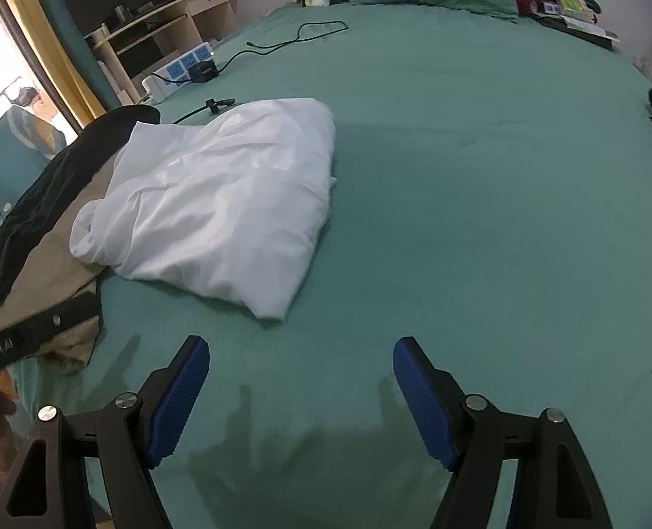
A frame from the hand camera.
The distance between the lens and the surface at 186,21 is 111cm.
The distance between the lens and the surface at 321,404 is 16cm.
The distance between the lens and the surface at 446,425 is 7cm.
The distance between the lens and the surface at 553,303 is 17cm.
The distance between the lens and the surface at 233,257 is 18cm.
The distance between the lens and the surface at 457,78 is 35cm.
